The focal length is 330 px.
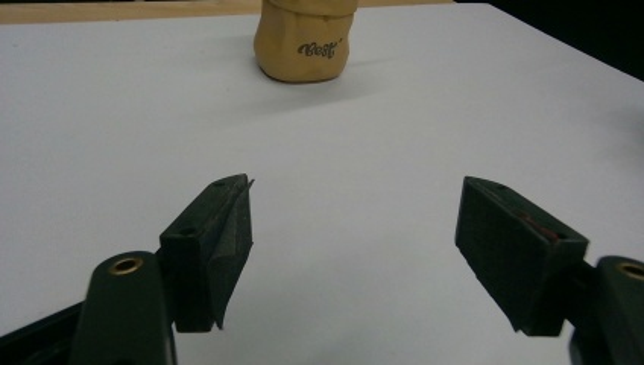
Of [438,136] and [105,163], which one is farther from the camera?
[438,136]

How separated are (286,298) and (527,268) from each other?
0.369 ft

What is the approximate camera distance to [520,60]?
0.433m

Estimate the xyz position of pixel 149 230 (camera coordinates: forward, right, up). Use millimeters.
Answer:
(168, -88, -24)

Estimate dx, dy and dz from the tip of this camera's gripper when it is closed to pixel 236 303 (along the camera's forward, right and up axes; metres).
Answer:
(0.038, -0.049, -0.048)

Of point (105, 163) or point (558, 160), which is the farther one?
point (558, 160)

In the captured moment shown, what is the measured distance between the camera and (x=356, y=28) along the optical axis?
409 millimetres

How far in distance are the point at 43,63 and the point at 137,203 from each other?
0.166 metres

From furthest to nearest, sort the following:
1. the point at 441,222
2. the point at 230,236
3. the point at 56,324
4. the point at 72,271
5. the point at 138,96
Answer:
1. the point at 138,96
2. the point at 441,222
3. the point at 72,271
4. the point at 230,236
5. the point at 56,324

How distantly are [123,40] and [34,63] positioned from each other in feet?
0.238

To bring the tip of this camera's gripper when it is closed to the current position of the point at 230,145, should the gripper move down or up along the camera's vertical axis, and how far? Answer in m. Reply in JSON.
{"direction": "up", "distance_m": 0.033}

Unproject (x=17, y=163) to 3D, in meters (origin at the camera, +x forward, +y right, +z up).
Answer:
(0.180, -0.168, 0.011)

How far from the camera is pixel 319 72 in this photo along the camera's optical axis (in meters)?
0.289

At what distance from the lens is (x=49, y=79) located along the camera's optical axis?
23.5 cm

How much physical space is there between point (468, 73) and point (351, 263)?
0.979ft

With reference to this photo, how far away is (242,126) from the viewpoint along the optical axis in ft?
0.786

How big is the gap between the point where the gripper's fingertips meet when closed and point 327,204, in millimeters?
91

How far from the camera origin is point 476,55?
16.31 inches

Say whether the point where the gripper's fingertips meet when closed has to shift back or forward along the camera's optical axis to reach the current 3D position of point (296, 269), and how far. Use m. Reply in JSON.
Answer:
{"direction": "forward", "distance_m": 0.056}

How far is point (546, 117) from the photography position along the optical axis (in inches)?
13.18

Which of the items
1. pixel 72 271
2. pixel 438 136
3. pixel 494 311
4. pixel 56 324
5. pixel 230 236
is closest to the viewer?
pixel 56 324

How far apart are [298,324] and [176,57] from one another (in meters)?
0.254

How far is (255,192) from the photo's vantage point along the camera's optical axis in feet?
0.654

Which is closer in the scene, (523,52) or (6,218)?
(6,218)

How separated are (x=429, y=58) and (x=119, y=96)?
1.045 ft

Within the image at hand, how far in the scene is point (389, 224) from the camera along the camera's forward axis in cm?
20.2

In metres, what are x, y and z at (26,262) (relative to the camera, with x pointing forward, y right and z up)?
(0.146, -0.132, -0.035)
